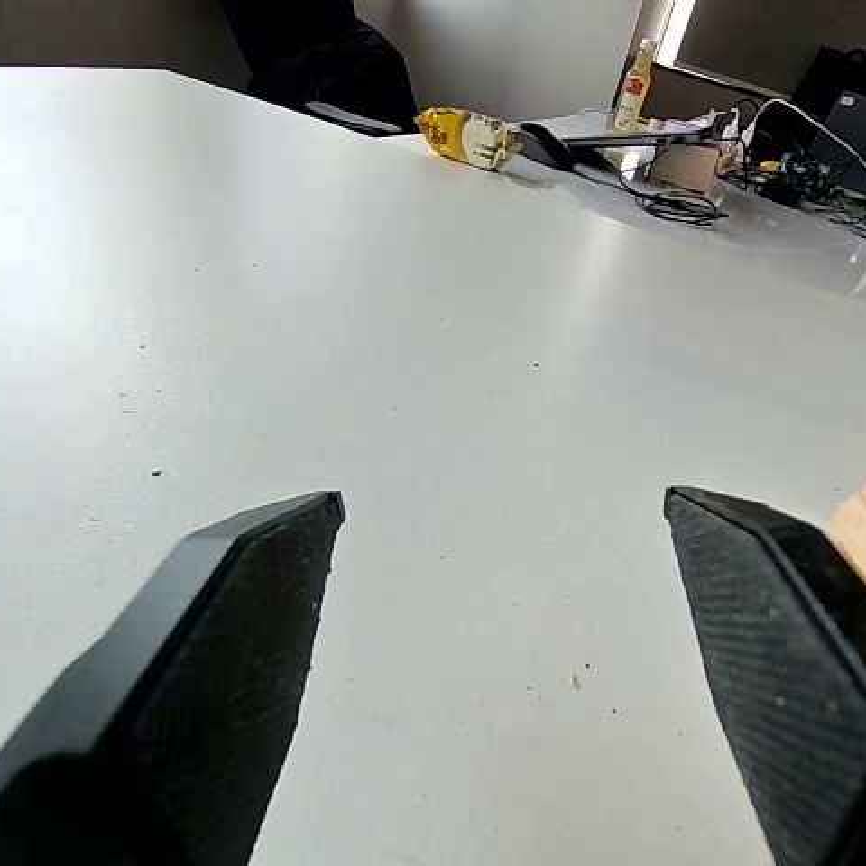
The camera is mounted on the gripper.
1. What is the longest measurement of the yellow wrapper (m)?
0.104 m
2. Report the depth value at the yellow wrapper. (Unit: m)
0.554 m
